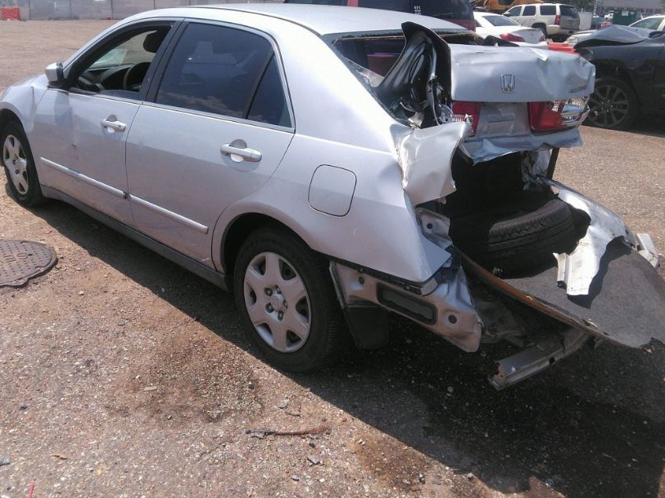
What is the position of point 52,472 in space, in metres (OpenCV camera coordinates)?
(-1.13, 0.90, 2.53)

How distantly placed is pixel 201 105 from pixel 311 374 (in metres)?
1.57

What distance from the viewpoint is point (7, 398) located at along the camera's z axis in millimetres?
2934

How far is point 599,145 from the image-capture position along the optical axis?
26.8 ft

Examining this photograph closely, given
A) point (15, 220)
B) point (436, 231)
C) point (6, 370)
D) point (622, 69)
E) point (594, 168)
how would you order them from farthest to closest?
point (622, 69) → point (594, 168) → point (15, 220) → point (6, 370) → point (436, 231)

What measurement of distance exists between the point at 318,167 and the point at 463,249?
74 cm

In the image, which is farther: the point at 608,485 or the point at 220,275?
the point at 220,275

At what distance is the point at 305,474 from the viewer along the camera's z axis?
258cm

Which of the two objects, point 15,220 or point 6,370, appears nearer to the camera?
point 6,370

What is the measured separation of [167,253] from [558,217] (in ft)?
7.30

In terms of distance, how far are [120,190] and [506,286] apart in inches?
96.4

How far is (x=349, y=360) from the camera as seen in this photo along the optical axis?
3321 millimetres

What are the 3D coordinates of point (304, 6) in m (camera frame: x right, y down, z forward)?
(-0.18, -1.54, 3.87)

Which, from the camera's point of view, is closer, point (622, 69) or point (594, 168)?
point (594, 168)

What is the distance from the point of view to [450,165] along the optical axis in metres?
2.43

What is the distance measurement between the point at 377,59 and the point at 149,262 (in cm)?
226

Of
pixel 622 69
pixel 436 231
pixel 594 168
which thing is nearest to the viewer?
pixel 436 231

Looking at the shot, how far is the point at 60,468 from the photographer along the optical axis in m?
2.55

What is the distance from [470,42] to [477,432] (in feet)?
7.63

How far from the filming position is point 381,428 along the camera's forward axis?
286 centimetres

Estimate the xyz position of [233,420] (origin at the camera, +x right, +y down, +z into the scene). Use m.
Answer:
(-0.45, 0.78, 2.86)

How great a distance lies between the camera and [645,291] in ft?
10.1

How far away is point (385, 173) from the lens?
8.44ft
